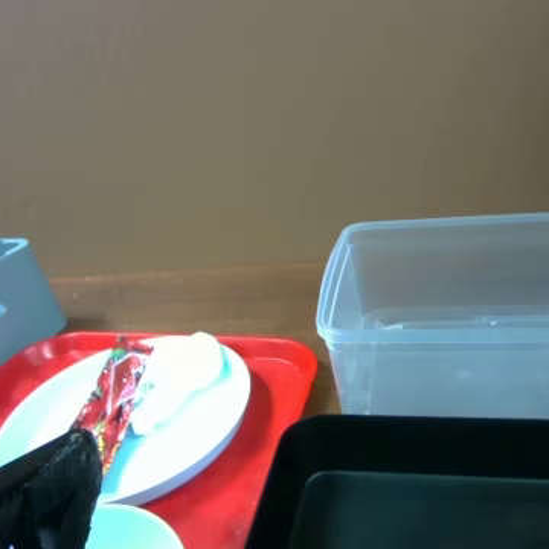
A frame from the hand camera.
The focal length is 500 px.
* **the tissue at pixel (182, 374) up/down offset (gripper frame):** down by 178 mm
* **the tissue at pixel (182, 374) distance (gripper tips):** 348 mm
